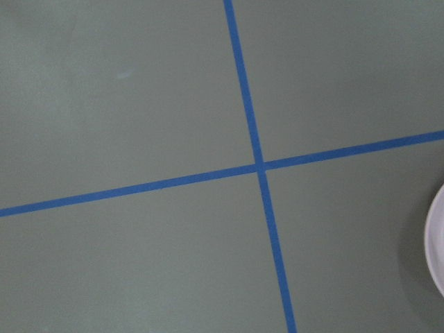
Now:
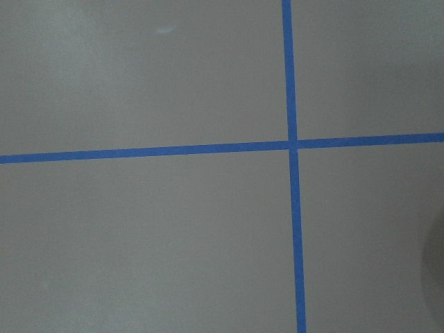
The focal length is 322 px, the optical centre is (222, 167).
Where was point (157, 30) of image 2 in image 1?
[117, 75]
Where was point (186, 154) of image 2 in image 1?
[161, 189]
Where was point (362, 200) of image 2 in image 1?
[332, 211]
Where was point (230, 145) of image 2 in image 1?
[202, 175]
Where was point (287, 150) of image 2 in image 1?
[256, 173]
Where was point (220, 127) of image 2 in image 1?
[190, 160]
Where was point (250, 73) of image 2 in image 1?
[211, 105]
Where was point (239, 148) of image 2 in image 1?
[210, 177]
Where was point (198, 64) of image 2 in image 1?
[161, 102]
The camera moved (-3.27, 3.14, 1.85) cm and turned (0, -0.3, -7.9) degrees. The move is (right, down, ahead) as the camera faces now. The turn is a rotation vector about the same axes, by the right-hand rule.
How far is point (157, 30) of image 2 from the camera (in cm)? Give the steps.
Same point in image 1: (117, 75)
Lens distortion: small
With the camera's turn undone = (117, 75) rotated by (0, 0.3, 7.9) degrees = (132, 62)
Parallax in y = 62 − 30 = 32 px
Pixels from centre = 62 − 167 = -105 px
Depth = (focal length × move down − pixels from centre × move ahead) / parallax = (322 × 3.14 − (-105) × 1.85) / 32 = (1011.08 − (-194.25)) / 32 = 1205.33 / 32 = 37.7 cm
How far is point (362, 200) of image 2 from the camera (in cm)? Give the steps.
Same point in image 1: (332, 211)
Lens distortion: small
With the camera's turn undone = (332, 211) rotated by (0, 0.3, 7.9) degrees = (327, 226)
Parallax in x = 327 − 362 = -35 px
Pixels from centre = 327 − 222 = 105 px
Depth = (focal length × move right − pixels from centre × move ahead) / parallax = (322 × (-3.27) − 105 × 1.85) / (-35) = (-1052.94 − 194.25) / (-35) = -1247.19 / (-35) = 35.6 cm
